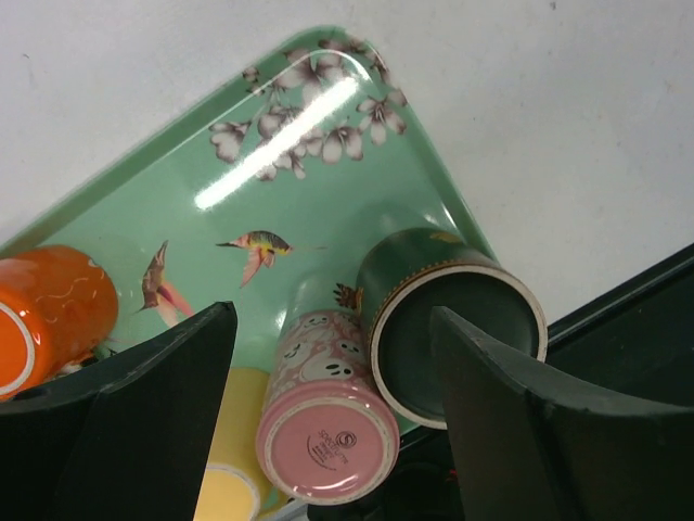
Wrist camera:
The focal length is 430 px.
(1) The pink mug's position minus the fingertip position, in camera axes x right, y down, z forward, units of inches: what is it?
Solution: -0.2, 3.3, 3.9
